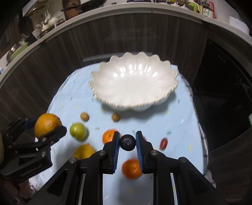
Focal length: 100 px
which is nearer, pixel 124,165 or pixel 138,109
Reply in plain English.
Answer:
The closer one is pixel 124,165.
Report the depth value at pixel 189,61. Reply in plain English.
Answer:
The depth is 58.7 cm.
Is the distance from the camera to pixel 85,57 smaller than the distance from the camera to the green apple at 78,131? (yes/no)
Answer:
no
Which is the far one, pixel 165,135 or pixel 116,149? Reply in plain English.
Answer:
Pixel 165,135 lies farther out.
